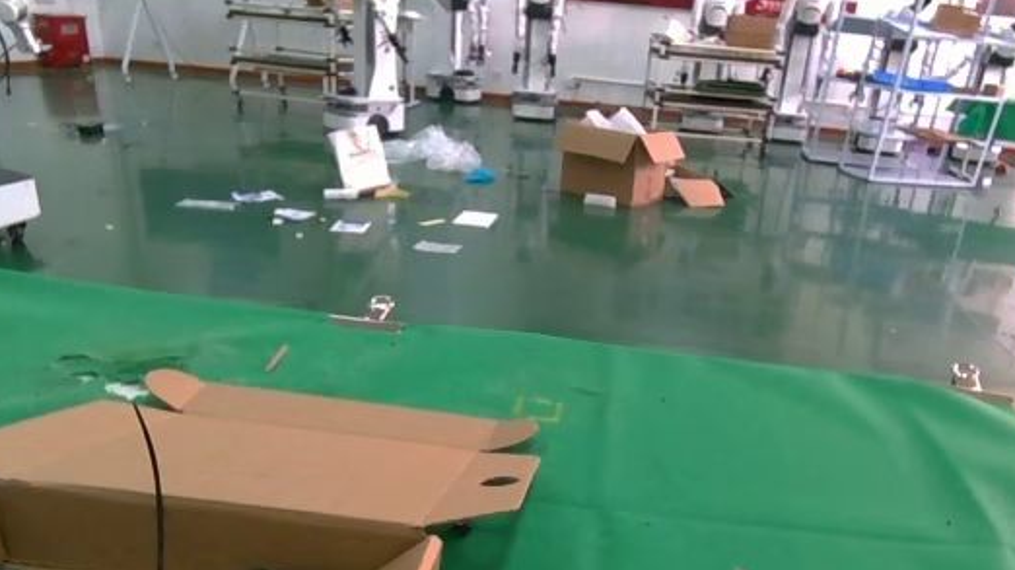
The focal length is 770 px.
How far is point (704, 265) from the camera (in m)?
3.580
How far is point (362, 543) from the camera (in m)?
0.392
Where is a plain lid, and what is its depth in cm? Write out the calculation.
Location: (193, 395)
Endpoints: (149, 387), (528, 441)
Apparent size = √((528 - 149)² + (441 - 387)²) = 383 px
Actual size ≈ 29.2 cm
Depth = focal length · actual size / apparent size = 770 · 29.2 / 383 = 58.7 cm
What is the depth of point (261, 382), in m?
0.627
